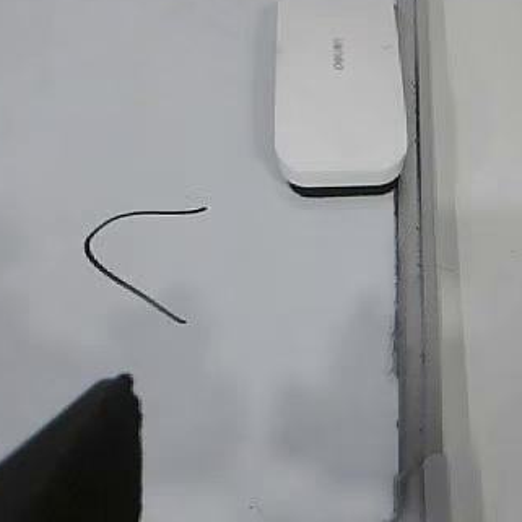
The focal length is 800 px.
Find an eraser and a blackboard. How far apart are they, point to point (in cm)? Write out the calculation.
Eraser: pixel (339, 88), depth ≈ 40.4 cm
Blackboard: pixel (18, 78), depth ≈ 42.2 cm
Offset in the image plane ≈ 16.9 cm
Depth offset = 42.2 − 40.4 = 1.8 cm
Straight-line distance = √(offset in the image plane² + depth offset²) = √(16.9² + 1.8²) = 17.0 cm
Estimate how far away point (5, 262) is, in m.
0.358
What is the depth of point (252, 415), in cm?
31.5
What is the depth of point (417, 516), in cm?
28.9
